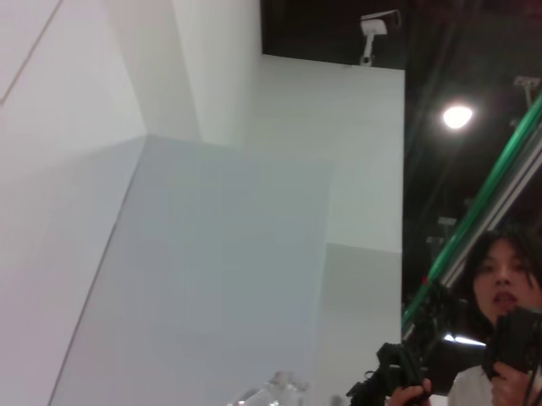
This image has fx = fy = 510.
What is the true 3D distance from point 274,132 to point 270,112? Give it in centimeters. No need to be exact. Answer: ~13 centimeters
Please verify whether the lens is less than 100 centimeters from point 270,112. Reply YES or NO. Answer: NO
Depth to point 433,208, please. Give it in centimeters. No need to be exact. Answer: ~474 centimeters
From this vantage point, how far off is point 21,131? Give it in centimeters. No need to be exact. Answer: ~63 centimeters
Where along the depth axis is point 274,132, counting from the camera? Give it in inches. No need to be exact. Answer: ~95 inches
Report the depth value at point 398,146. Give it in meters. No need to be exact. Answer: ~2.39 meters
